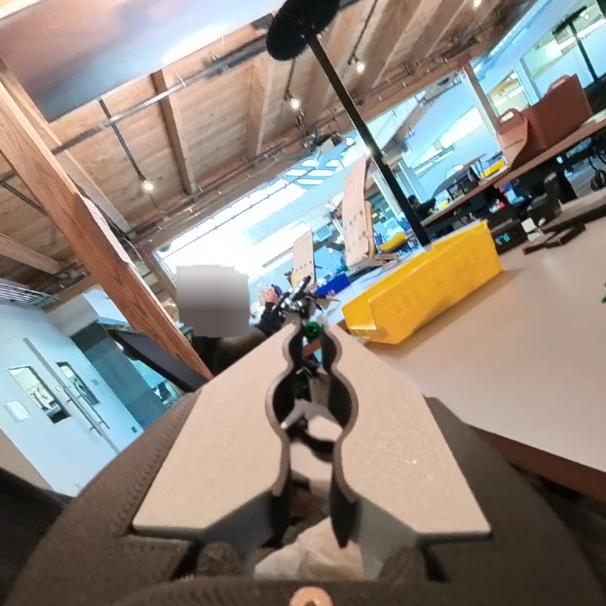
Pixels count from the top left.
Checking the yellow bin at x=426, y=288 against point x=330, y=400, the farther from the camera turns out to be the yellow bin at x=426, y=288.
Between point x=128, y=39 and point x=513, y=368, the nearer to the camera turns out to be point x=513, y=368.
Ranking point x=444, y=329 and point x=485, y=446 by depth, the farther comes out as point x=444, y=329.
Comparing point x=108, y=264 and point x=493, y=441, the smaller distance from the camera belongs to point x=493, y=441.
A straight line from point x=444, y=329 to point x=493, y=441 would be 33.4 cm long.
